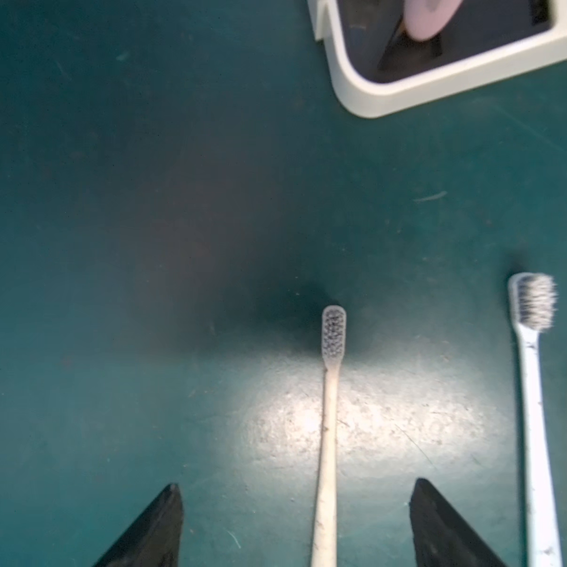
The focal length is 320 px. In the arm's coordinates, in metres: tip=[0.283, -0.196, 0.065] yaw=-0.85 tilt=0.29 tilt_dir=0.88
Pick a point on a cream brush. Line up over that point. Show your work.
Cream brush: at (330, 416)
Where the gripper would land: (300, 400)
Error right in the image ≈ 0.014 m
Error up in the image ≈ -0.005 m
Image right, in the arm's axes = (cos(yaw), sin(yaw)) = (cos(-0.85), sin(-0.85)) = (0.660, -0.751)
Image up, in the arm's axes = (-sin(yaw), cos(yaw)) = (0.751, 0.660)
Move = error right × image right + error up × image up = 0.014 × (0.660, -0.751) + (-0.005) × (0.751, 0.660) = (0.005, -0.014) m
New position = tip + move = (0.283, -0.196) + (0.005, -0.014) = (0.288, -0.210) m
Length of the move = √(0.005² + (-0.014)²) = 0.015 m
Already lined up (within 0.02 m)? 0.015 < 0.02, so yes
